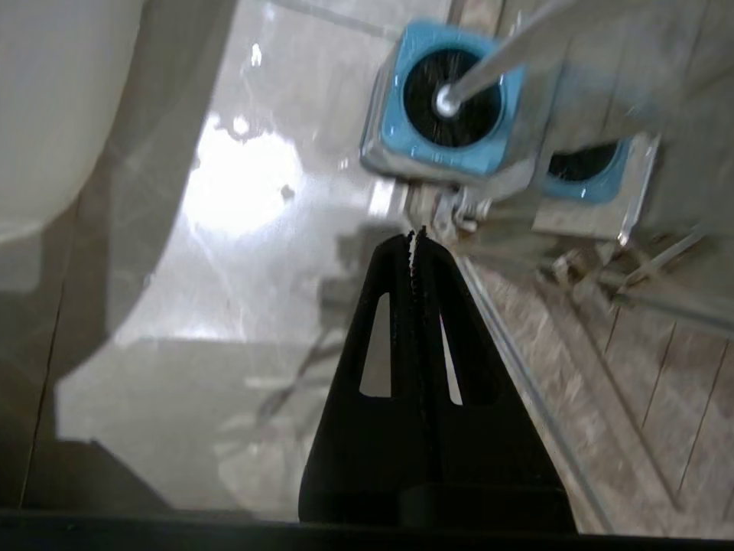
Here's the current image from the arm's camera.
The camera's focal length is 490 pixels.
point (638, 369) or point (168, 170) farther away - point (638, 369)
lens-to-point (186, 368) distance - 55.0 centimeters
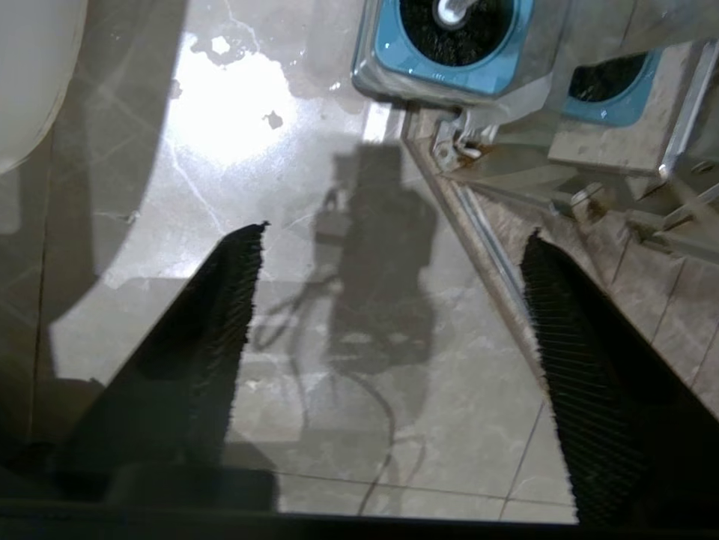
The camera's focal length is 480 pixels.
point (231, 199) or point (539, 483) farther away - point (539, 483)
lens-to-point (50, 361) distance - 51.8 centimeters
